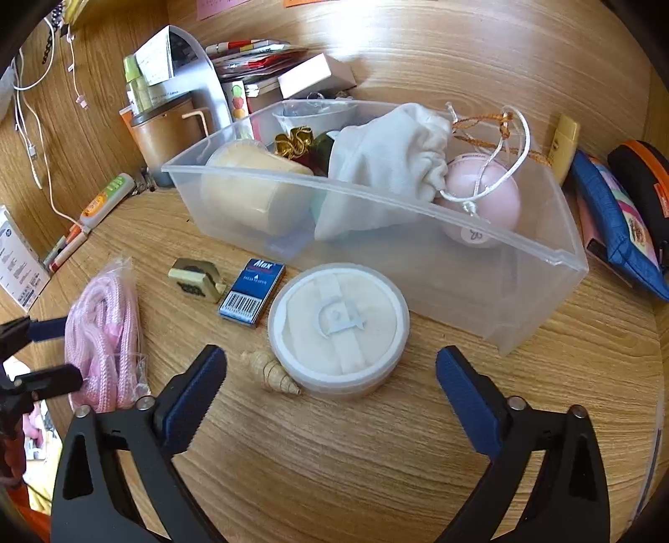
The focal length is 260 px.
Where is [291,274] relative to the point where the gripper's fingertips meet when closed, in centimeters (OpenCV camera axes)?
(-2.7, -3.9, 4.2)

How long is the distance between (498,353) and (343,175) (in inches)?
5.43

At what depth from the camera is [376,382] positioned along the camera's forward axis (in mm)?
102

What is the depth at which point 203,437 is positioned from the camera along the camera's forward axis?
0.344 feet

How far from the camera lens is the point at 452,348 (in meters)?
0.098

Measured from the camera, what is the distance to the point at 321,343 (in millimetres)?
107

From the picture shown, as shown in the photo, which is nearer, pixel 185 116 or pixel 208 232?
pixel 208 232

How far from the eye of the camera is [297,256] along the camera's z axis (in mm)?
159

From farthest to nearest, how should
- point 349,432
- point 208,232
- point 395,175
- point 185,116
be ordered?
1. point 185,116
2. point 208,232
3. point 395,175
4. point 349,432

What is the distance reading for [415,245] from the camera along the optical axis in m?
0.102

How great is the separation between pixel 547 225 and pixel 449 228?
0.107 meters

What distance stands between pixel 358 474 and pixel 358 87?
15.68 inches

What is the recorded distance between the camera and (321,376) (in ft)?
0.323

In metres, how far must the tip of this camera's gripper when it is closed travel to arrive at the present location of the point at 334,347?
0.025

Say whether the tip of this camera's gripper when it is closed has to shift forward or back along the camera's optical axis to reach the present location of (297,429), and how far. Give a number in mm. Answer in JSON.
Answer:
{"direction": "back", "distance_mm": 21}

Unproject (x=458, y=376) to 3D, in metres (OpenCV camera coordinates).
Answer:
(0.048, 0.037, 0.083)

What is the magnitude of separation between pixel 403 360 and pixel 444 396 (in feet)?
0.098

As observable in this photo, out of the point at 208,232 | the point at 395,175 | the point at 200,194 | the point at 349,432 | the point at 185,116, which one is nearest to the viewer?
the point at 349,432

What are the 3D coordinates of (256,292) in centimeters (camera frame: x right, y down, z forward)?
(-4.6, 0.9, 15.5)

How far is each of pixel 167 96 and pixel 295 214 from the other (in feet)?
1.152

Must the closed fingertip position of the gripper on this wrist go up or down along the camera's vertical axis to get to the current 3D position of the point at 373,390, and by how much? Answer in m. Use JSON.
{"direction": "down", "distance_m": 0.018}

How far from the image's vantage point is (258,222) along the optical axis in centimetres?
15.0

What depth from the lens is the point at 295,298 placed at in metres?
0.123

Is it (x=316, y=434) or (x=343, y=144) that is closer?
(x=316, y=434)

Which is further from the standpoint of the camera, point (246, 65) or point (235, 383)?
point (246, 65)

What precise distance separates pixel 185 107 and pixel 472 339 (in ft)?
1.215

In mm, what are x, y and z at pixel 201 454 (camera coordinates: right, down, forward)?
(-67, 92, 98)
